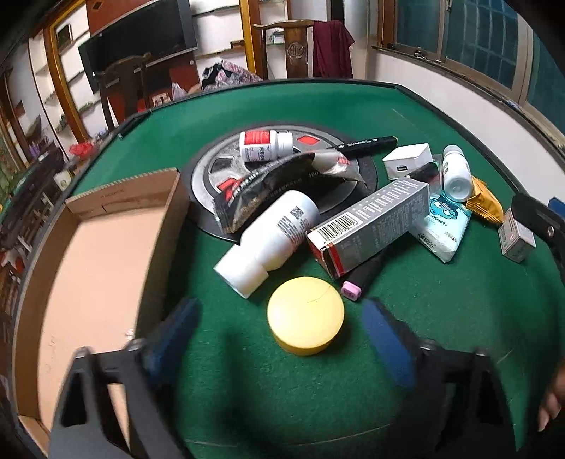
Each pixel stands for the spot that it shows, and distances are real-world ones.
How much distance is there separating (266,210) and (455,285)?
0.538 feet

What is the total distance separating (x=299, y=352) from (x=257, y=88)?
1.841ft

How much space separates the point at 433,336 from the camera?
11.1 cm

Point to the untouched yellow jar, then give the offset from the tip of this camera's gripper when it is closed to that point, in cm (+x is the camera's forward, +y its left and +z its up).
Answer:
(305, 325), offset (-2.9, -1.3, -1.0)

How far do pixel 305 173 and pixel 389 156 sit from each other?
11.3 cm

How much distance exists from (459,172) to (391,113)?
0.263 metres

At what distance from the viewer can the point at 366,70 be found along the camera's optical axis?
4.591 feet

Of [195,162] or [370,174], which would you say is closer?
[370,174]

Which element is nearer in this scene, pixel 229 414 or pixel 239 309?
pixel 229 414

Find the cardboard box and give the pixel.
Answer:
[88, 268]

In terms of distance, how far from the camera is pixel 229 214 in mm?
155

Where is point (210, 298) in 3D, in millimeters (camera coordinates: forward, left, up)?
(143, 50, -44)

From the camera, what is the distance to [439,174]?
0.541 feet

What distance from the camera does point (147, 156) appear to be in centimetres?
28.6

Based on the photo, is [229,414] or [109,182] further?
[109,182]

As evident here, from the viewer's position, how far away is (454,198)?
161 millimetres

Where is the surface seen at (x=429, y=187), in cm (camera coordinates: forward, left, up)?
(16.9, -14.3, 4.7)

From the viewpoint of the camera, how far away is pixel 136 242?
6.81 inches

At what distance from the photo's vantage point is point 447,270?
0.459 ft
